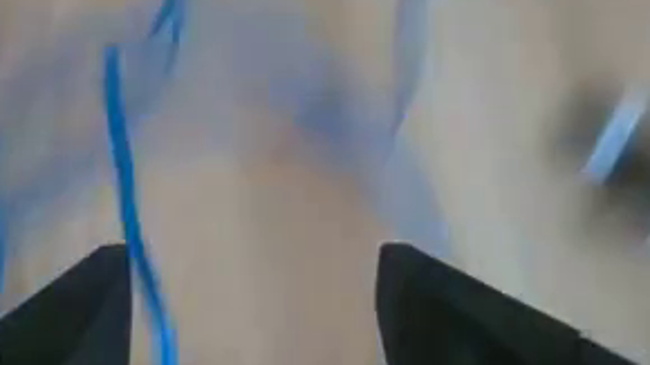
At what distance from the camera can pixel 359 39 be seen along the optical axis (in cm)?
29.8

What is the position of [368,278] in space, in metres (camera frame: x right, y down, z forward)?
(0.014, 0.034, 0.265)

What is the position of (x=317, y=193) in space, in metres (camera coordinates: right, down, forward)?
(-0.004, 0.004, 0.267)

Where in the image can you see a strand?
[131,213]

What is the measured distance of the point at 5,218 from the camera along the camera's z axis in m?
0.214

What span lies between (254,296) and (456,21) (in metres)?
0.156

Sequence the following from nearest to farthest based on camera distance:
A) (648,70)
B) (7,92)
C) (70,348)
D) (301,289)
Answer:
(70,348) < (7,92) < (301,289) < (648,70)

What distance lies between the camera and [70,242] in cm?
22.1

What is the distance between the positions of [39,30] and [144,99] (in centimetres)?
4.4

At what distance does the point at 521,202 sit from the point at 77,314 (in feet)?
0.838

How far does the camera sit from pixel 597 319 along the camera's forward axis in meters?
0.306

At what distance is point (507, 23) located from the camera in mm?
338

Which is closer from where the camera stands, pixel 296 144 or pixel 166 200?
pixel 166 200

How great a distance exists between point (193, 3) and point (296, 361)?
5.34 inches

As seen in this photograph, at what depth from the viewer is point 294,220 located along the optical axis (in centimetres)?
25.9

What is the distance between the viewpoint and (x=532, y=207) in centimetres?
30.9

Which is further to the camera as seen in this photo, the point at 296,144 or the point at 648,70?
the point at 648,70

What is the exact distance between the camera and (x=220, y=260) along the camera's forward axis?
0.242m
